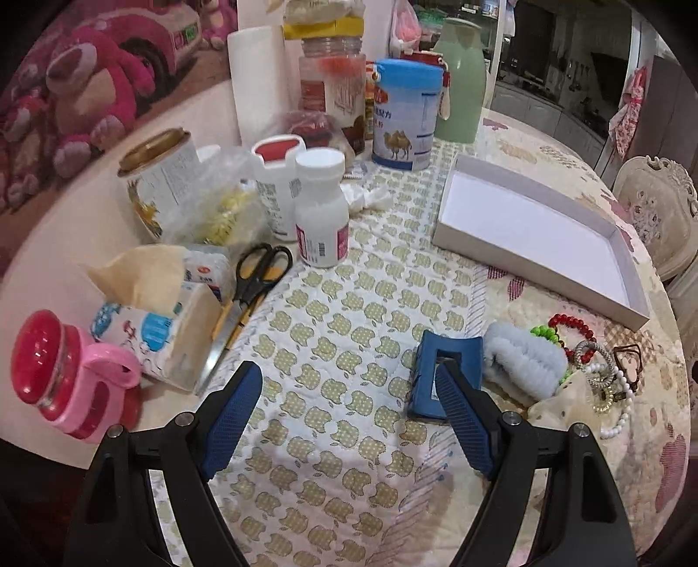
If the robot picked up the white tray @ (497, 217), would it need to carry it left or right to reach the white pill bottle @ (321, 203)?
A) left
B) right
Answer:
A)
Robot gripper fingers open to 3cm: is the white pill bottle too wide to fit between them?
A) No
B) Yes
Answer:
B)
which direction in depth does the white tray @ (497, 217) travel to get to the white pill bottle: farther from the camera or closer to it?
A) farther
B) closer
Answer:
B)
